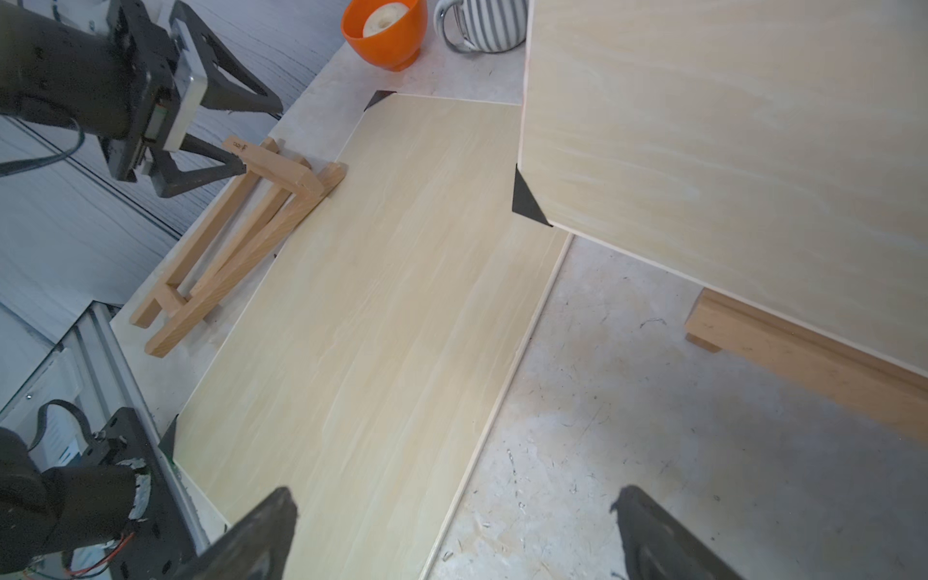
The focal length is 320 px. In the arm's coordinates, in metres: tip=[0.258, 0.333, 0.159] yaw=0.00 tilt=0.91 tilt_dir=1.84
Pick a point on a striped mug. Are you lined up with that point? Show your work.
Striped mug: pixel (491, 21)
Going straight down, the gripper lands at: (528, 473)
Offset right in the image: about -0.002 m
Offset up in the image: about 0.398 m
Image right, in the arm's axes = (cos(yaw), sin(yaw)) = (cos(0.00), sin(0.00)) = (1.000, 0.000)
Image up, in the arm's axes = (-sin(yaw), cos(yaw)) = (0.000, 1.000)
Move = offset right * image right + offset up * image up = -0.002 * (1.000, 0.000) + 0.398 * (0.000, 1.000) = (-0.002, 0.398) m
New position = tip + move = (0.258, 0.333) + (-0.002, 0.398) = (0.256, 0.731) m
Distance to move = sqrt((-0.002)^2 + 0.398^2) = 0.398 m
Lined up (within 0.02 m)? 0.398 >= 0.02, so no
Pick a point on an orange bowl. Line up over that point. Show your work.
Orange bowl: pixel (388, 49)
Going straight down, the gripper lands at: (528, 473)
Offset right in the image: about -0.125 m
Offset up in the image: about 0.420 m
Image right, in the arm's axes = (cos(yaw), sin(yaw)) = (cos(0.00), sin(0.00)) = (1.000, 0.000)
Image up, in the arm's axes = (-sin(yaw), cos(yaw)) = (0.000, 1.000)
Move = offset right * image right + offset up * image up = -0.125 * (1.000, 0.000) + 0.420 * (0.000, 1.000) = (-0.125, 0.420) m
New position = tip + move = (0.258, 0.333) + (-0.125, 0.420) = (0.133, 0.753) m
Distance to move = sqrt((-0.125)^2 + 0.420^2) = 0.438 m
Lined up to begin with (within 0.02 m)? 0.438 >= 0.02, so no
